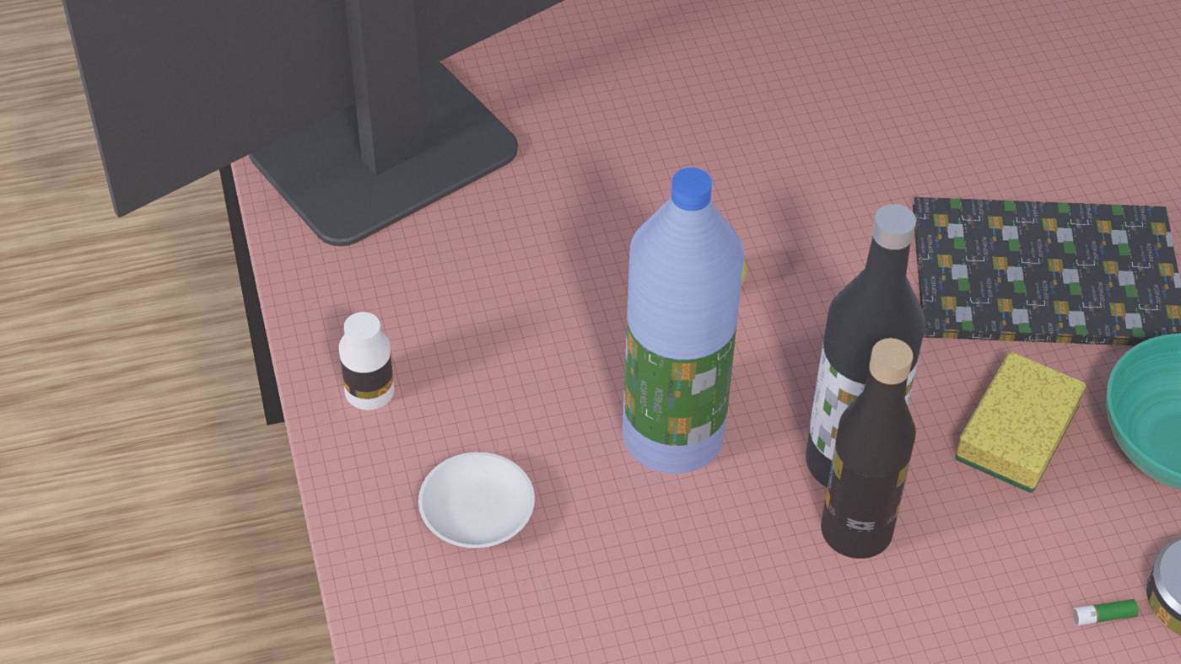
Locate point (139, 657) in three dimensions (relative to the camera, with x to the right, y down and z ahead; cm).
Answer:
(-51.5, 37.3, 232.5)

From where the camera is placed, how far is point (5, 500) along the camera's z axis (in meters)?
2.459

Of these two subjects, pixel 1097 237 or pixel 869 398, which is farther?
pixel 1097 237

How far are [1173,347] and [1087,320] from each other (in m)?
0.088

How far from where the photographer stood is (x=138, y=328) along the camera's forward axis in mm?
2633

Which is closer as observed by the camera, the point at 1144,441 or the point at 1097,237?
the point at 1144,441

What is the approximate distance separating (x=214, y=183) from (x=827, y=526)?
4.559 feet

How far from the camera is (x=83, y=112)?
288.1cm

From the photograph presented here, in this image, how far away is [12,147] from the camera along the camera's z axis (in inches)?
111.63

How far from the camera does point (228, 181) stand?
219.8 cm

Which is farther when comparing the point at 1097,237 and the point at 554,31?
the point at 554,31

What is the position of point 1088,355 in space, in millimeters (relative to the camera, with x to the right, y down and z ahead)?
(442, 21, 1804)

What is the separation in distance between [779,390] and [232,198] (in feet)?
2.421

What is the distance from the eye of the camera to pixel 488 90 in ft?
6.587

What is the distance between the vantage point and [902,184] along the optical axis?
193.4cm

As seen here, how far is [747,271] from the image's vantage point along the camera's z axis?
1.862m

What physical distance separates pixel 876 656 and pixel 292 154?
29.16 inches
